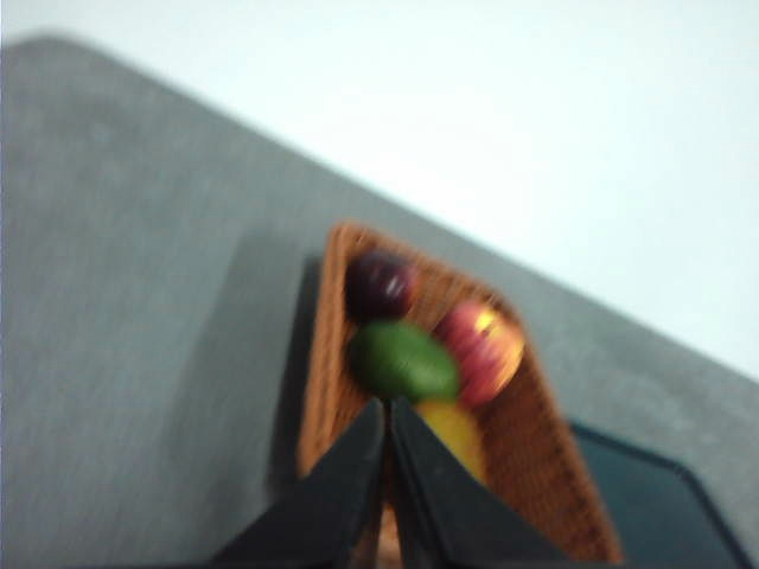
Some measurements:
Pushing the basket at pixel (x=540, y=451) rightward: does that bring it nearer the image centre?
No.

If y counts upward from the bottom of the image, does min(y of the yellow-orange fruit at pixel (x=457, y=433), y of the dark red fruit at pixel (x=380, y=285)) equal the y of the yellow-orange fruit at pixel (x=457, y=433)?
Yes.

If you pull the basket at pixel (x=540, y=451) toward the centre of the photo, on which side of it are you, left or right?
Left.

